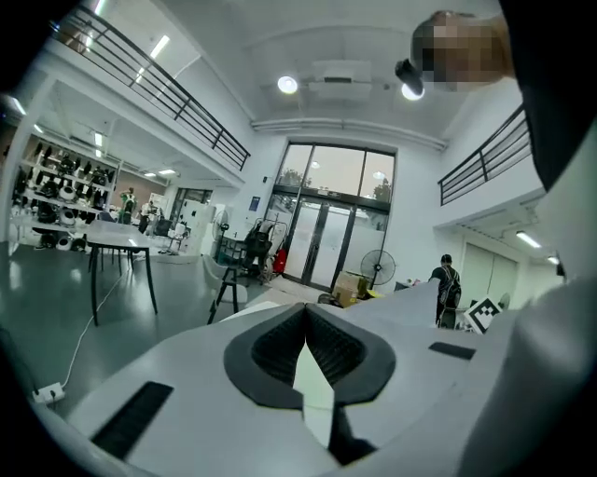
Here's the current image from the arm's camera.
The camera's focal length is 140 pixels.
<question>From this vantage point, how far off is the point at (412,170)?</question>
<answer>Roughly 119.1 in from the viewpoint.</answer>
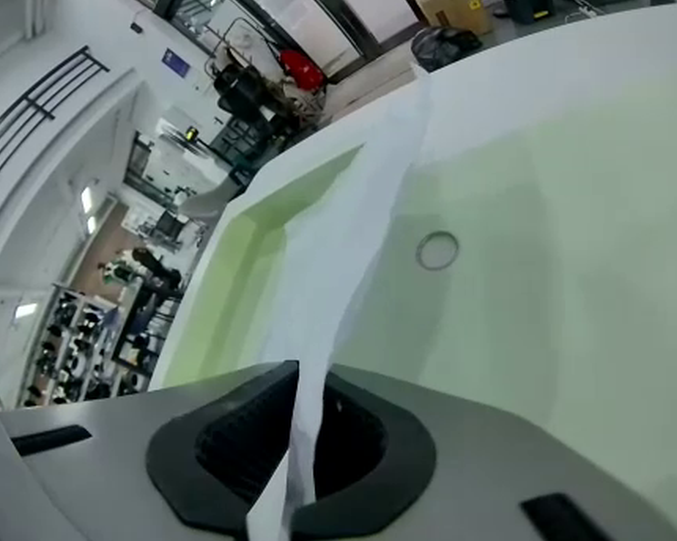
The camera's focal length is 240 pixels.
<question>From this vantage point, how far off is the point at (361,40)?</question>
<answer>Roughly 82.2 in from the viewpoint.</answer>
